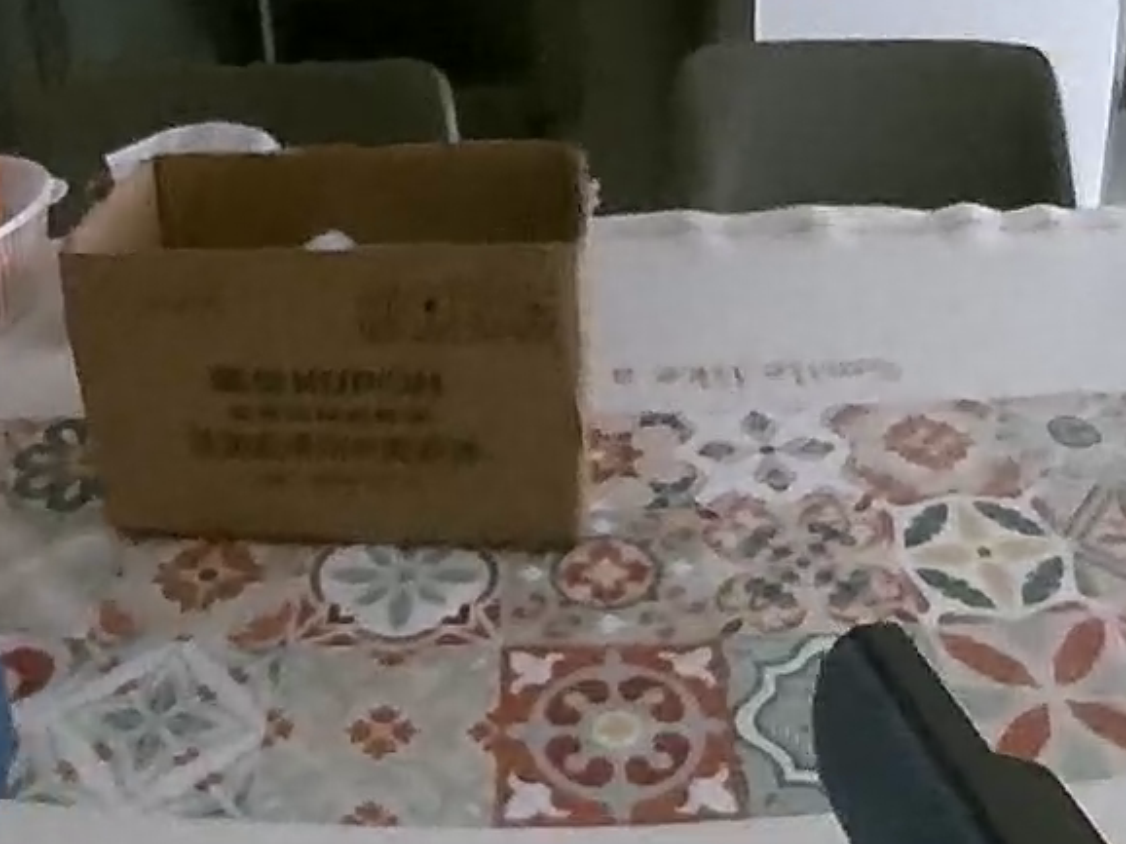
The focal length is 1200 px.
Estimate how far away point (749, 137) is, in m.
0.949
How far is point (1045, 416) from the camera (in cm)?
61.1
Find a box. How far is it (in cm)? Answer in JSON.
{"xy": [273, 386], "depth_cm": 52.7}
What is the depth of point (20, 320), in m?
0.827
